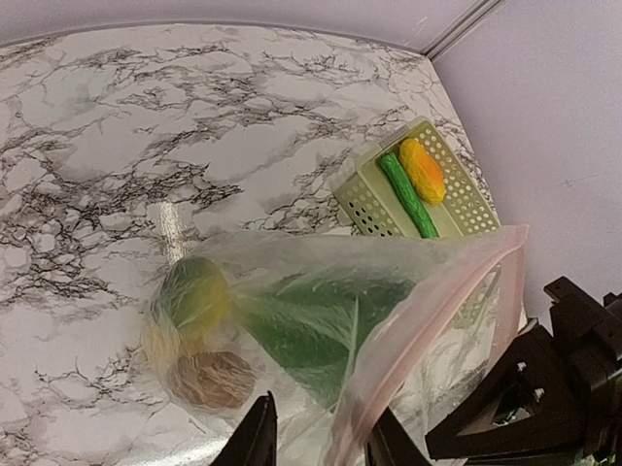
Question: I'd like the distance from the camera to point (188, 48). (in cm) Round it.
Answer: I'd estimate 43 centimetres.

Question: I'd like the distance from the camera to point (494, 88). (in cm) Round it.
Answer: I'd estimate 63 centimetres.

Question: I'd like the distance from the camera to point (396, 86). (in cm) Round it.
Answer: I'd estimate 62 centimetres.

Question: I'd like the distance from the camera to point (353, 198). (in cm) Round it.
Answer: I'd estimate 44 centimetres.

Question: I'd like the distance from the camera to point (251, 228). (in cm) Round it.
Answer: I'd estimate 41 centimetres.

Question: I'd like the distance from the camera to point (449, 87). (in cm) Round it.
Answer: I'd estimate 73 centimetres.

